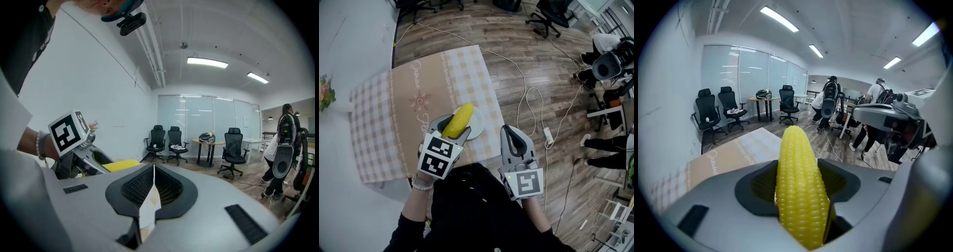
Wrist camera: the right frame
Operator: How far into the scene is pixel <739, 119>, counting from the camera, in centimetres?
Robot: About 172.8 cm.
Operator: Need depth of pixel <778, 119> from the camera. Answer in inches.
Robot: About 94.4 in.
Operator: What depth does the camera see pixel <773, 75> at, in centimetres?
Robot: About 240.3 cm.
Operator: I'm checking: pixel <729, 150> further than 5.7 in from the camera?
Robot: Yes.
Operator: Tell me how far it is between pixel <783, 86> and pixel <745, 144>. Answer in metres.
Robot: About 2.138 m.
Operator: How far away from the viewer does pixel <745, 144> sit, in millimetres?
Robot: About 355 mm.
